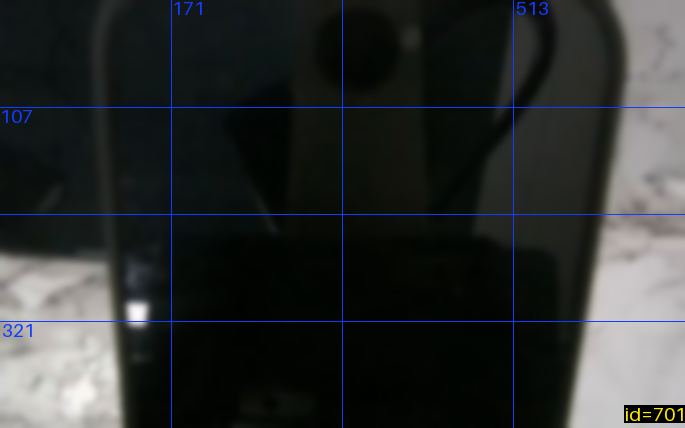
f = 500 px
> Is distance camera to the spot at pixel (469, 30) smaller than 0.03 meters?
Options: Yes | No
No
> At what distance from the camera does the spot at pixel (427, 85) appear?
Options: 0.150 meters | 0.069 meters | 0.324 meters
0.069 meters
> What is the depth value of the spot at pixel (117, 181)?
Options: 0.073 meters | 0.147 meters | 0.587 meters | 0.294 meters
0.073 meters
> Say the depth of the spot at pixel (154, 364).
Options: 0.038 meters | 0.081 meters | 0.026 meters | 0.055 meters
0.081 meters
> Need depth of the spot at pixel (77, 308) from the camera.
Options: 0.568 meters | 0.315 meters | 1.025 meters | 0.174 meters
0.174 meters
